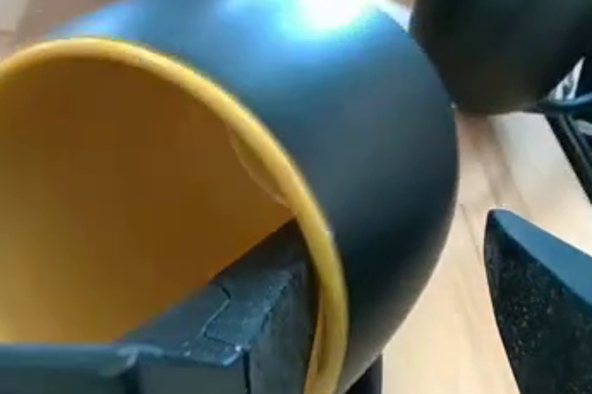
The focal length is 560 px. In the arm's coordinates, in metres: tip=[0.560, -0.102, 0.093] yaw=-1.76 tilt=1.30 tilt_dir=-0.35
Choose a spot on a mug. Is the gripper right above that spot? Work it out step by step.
Mug: pixel (229, 110)
Going straight down, the gripper lands at: (401, 230)
Error right in the picture ≈ -0.041 m
Error up in the picture ≈ -0.005 m, after correcting for the viewing angle (in raw pixels, the point is above the landing spot)
Picture right, in the arm's axes = (cos(yaw), sin(yaw)) = (cos(-1.76), sin(-1.76)) = (-0.188, -0.982)
Picture up, in the arm's axes = (-sin(yaw), cos(yaw)) = (0.982, -0.188)
Move = error right × picture right + error up × picture up = -0.041 × (-0.188, -0.982) + (-0.005) × (0.982, -0.188) = (0.003, 0.041) m
Target = tip + move = (0.560, -0.102) + (0.003, 0.041) = (0.563, -0.061) m
Distance to move = √(0.003² + 0.041²) = 0.041 m
Lined up (within 0.02 m)? 0.041 ≥ 0.02, so no
